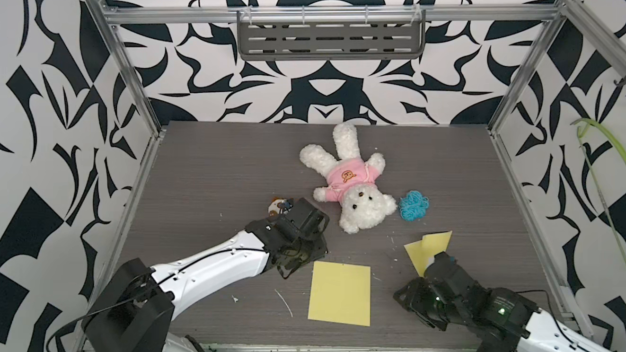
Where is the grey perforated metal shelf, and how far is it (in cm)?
(301, 33), 96.8 cm
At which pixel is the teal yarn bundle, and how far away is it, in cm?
(413, 207), 100.0 cm
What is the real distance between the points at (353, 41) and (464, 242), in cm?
61.5
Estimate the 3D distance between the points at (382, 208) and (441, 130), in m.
0.479
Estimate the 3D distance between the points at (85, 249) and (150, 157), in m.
0.386
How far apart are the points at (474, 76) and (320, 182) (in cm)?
59.0
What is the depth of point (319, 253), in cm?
74.6
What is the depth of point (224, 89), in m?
1.141
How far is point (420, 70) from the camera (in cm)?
110.7
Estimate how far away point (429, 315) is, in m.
0.692
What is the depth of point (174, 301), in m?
0.444
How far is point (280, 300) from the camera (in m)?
0.863
